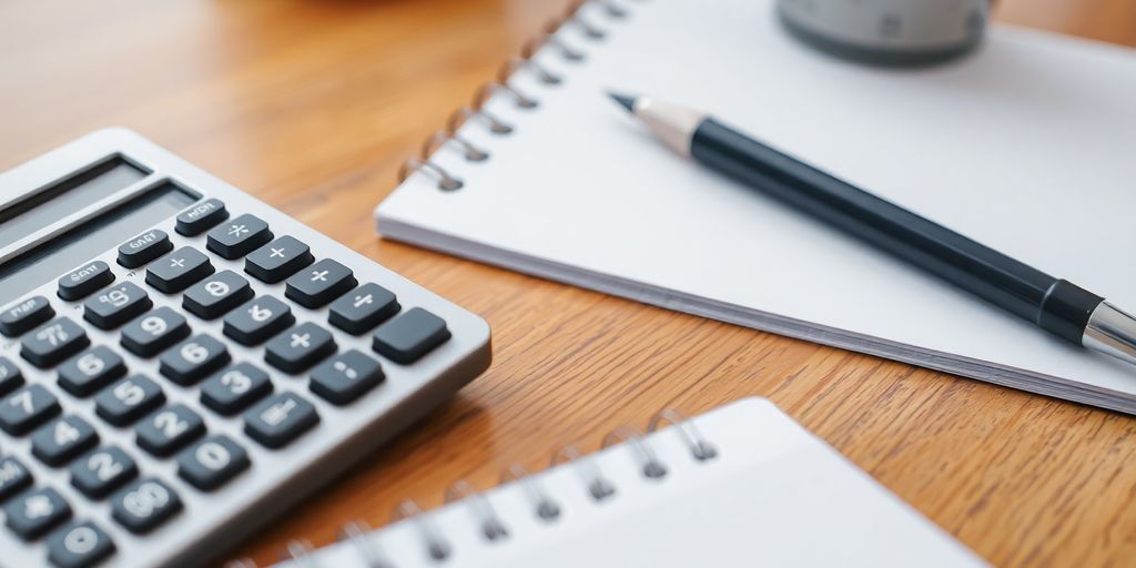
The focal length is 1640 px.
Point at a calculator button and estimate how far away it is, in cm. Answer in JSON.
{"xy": [411, 335], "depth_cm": 29.7}
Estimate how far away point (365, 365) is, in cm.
29.1
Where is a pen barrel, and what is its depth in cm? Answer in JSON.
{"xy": [899, 231], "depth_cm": 33.8}
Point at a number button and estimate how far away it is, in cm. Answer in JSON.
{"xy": [211, 463], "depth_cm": 27.2}
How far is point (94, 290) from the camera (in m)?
0.306
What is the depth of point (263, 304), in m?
0.302
